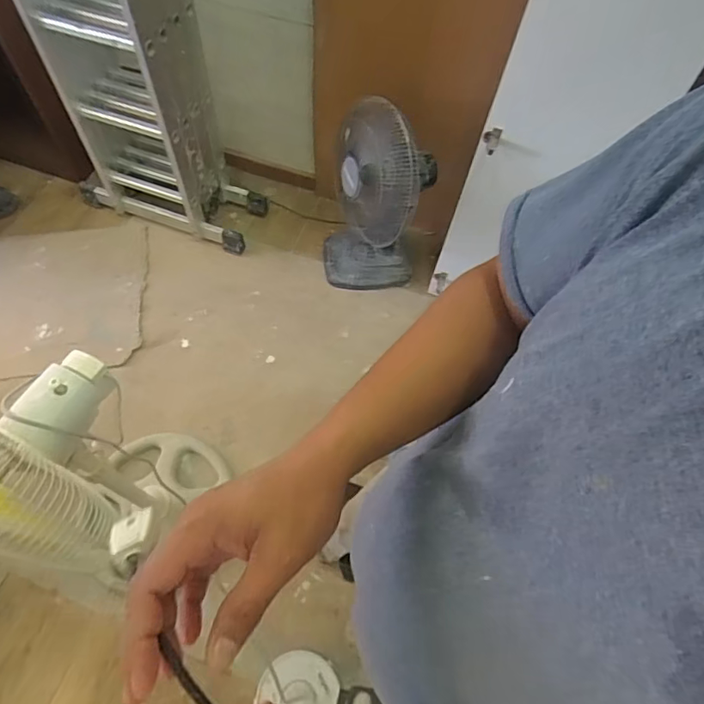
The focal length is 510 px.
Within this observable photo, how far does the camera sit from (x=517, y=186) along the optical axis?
1.378 metres

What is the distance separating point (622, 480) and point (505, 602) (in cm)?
10.1

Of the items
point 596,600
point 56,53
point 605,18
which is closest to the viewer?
point 596,600

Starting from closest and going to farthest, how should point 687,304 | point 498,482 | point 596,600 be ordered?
point 687,304 < point 596,600 < point 498,482

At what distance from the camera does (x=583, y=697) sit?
23.3cm

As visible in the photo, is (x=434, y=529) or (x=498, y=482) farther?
(x=434, y=529)

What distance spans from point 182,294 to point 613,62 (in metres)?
1.399

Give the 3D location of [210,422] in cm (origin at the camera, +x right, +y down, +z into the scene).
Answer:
(-44.1, 21.4, 158.0)

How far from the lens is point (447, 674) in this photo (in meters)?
0.312

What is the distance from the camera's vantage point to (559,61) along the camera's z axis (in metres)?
1.178

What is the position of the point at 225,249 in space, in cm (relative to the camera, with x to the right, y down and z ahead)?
(-46.3, -37.6, 182.0)

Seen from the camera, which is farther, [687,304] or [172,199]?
[172,199]

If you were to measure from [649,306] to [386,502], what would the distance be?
0.851ft

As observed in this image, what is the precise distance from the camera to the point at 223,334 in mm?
1659

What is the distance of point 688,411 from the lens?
0.212m

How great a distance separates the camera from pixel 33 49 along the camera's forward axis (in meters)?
1.291

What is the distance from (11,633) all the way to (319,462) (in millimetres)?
1402

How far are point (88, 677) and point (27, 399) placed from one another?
3.090 ft

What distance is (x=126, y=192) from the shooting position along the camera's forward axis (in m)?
1.766

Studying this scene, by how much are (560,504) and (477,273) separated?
226mm

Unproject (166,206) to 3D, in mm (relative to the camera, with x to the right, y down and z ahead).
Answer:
(-663, -519, 1758)

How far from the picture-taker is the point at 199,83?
4.885 feet

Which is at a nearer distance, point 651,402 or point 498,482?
point 651,402
